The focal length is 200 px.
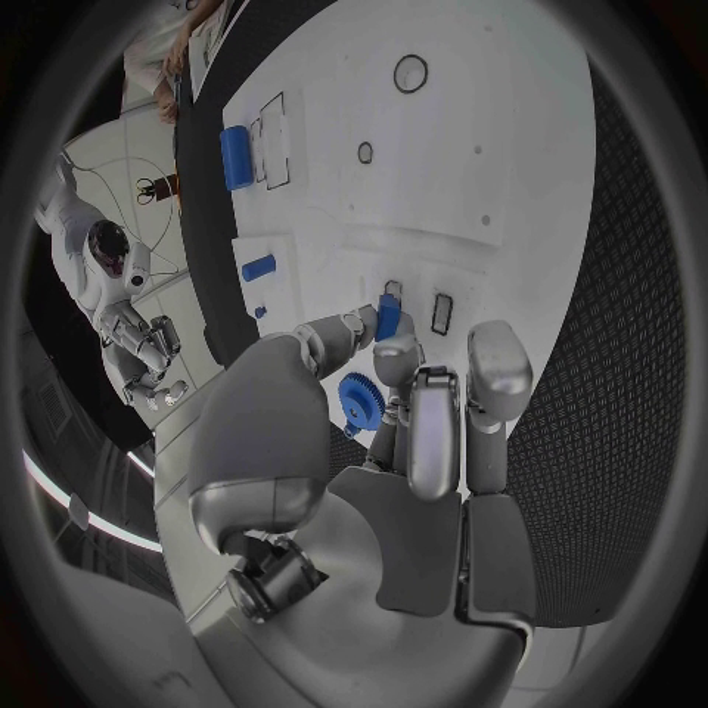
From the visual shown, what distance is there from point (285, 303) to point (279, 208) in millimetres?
85

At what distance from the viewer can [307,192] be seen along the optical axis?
0.151 meters

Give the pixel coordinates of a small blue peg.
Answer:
(388, 316)

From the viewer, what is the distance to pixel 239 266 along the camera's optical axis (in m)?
0.256

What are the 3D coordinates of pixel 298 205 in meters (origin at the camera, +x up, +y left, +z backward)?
(0.114, 0.054, -0.163)

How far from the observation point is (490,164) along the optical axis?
6.8 cm

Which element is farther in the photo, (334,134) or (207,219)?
(207,219)

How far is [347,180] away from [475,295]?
10.5cm

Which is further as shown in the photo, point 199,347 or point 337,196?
point 199,347

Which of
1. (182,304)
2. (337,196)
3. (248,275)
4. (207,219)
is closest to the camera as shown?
(337,196)

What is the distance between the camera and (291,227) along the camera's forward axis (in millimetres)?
180

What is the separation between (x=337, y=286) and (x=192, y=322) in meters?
1.794

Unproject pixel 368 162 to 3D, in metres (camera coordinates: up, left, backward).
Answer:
(0.100, -0.008, -0.105)

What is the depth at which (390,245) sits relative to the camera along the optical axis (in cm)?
12.8

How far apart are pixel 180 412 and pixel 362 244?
2.514 metres

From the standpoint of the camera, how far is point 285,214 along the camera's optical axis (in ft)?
0.583

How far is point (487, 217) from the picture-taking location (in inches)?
3.18

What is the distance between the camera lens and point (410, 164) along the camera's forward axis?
3.62 inches
